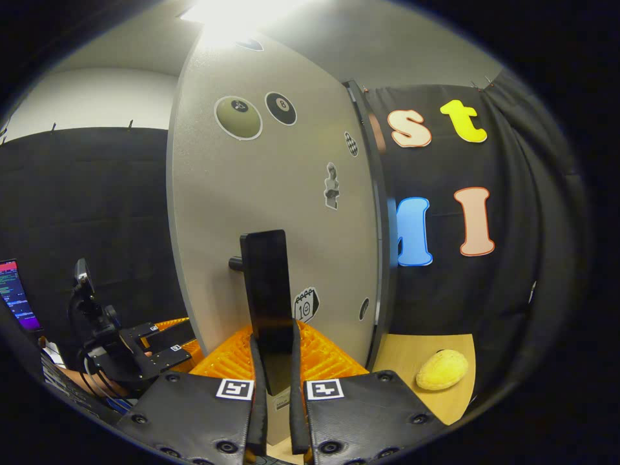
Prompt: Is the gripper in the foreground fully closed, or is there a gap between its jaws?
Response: There is a gap

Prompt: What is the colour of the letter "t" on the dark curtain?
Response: Yellow

Prompt: Is it the surface at x=270, y=144 or the point @ x=267, y=291 that's farther from the camera?
Response: surface at x=270, y=144

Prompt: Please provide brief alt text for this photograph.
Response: Gripper facing a pale panel with stickers

